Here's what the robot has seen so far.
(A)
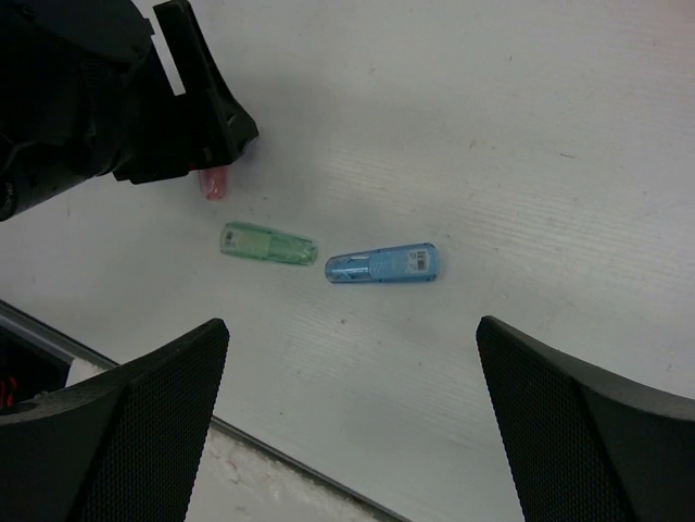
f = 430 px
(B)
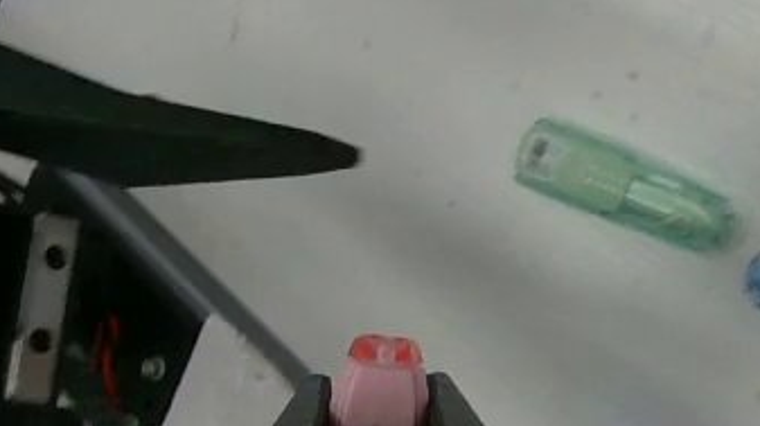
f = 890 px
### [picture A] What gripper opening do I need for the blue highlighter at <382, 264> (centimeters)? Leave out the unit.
2.4

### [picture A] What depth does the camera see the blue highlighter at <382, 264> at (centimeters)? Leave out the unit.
30.6

